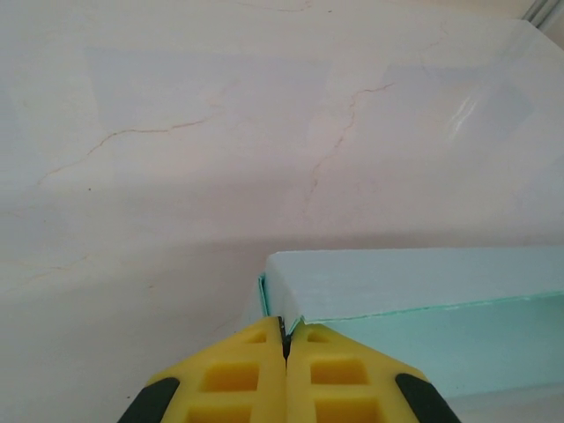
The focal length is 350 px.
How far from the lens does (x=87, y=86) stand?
282 millimetres

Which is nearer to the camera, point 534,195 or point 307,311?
point 307,311

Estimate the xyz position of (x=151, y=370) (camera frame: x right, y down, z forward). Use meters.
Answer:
(-0.066, 0.081, 0.174)

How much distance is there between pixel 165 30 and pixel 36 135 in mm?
182

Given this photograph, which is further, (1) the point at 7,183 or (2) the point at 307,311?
(1) the point at 7,183

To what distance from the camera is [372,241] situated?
0.832 feet

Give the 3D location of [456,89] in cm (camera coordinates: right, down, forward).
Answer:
(21.3, -14.9, 42.2)

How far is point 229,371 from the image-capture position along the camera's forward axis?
7.2cm

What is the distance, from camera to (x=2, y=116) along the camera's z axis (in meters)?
0.245

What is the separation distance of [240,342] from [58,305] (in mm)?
152

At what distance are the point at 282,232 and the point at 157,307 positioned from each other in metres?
0.094

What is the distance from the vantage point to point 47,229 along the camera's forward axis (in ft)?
0.670

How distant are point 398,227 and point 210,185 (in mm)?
147

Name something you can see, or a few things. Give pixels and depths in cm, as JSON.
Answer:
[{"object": "paper box", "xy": [413, 285], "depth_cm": 10.9}]

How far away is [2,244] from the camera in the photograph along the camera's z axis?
7.61 inches

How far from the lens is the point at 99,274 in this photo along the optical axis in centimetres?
19.6

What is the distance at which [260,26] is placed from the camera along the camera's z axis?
1.323ft

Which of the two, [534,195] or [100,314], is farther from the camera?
[534,195]
